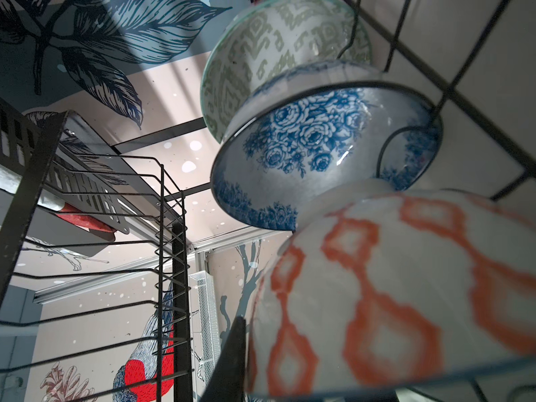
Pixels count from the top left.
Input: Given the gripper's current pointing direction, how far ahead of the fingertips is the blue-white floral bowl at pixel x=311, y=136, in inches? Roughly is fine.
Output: 4 in
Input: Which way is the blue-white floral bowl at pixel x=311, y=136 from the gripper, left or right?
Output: right
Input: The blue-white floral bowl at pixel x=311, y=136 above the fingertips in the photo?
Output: yes
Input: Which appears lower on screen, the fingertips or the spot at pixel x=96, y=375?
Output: the spot at pixel x=96, y=375
